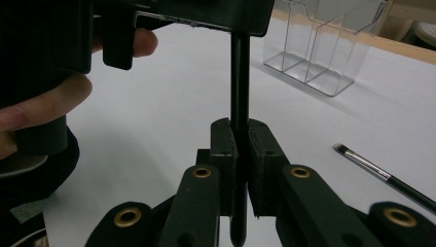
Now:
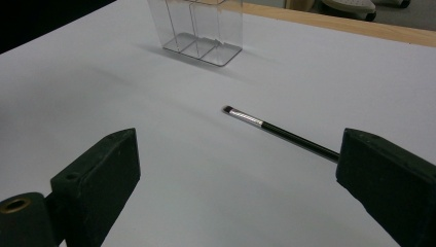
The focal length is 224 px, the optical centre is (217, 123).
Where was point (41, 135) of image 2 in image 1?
[143, 130]
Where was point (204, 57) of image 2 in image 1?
[310, 82]
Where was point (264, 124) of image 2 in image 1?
[392, 178]
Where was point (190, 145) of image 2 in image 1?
hidden
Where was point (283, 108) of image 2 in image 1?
[413, 163]
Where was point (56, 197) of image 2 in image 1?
on the gripper
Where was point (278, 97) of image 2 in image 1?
[405, 147]
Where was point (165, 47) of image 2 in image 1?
[265, 63]
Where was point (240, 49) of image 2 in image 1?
[352, 81]
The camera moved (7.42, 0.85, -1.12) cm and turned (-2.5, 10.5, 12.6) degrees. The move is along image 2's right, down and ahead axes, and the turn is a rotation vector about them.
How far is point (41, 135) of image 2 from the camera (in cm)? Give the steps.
In image 1: (143, 130)
Lens distortion: small
With the camera's turn undone = (143, 130) rotated by (2.5, -10.5, -12.6) degrees = (97, 142)
Disparity in x = 97 − 41 = 56 px
Pixels from centre = 97 − 217 = -120 px
Depth = (focal length × move right − pixels from centre × move ahead) ÷ disparity = (224 × 7.42 − (-120) × (-1.12)) ÷ 56 = (1662.08 − 134.4) ÷ 56 = 1527.68 ÷ 56 = 27.3 cm
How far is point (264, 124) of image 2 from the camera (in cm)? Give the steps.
In image 1: (392, 178)
Lens distortion: small
With the camera's turn undone = (392, 178) rotated by (2.5, -10.5, -12.6) degrees = (339, 132)
Disparity in x = 339 − 264 = 75 px
Pixels from centre = 339 − 217 = 122 px
Depth = (focal length × move right − pixels from centre × move ahead) ÷ disparity = (224 × 7.42 − 122 × (-1.12)) ÷ 75 = (1662.08 − (-136.64)) ÷ 75 = 1798.72 ÷ 75 = 24.0 cm
